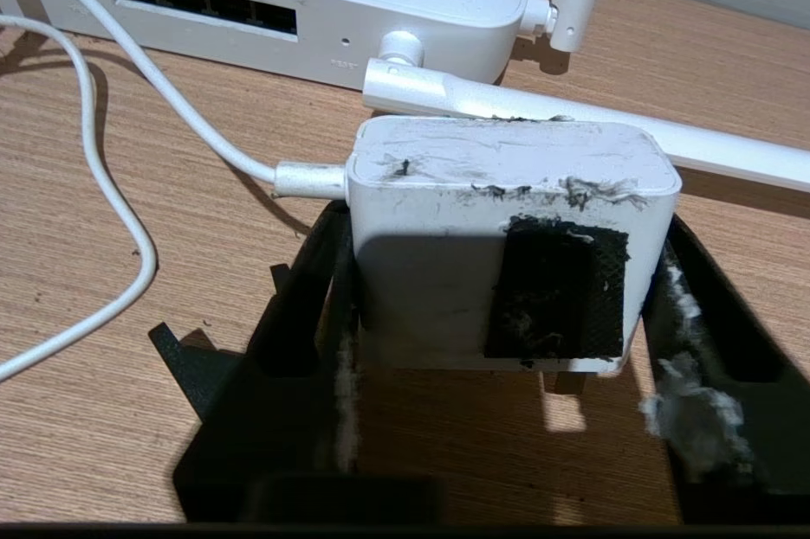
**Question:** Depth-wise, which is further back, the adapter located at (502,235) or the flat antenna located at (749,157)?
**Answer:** the flat antenna

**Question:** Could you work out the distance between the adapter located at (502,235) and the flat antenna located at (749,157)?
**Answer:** roughly 9.9 cm

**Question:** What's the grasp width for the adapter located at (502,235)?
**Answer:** roughly 5.6 cm

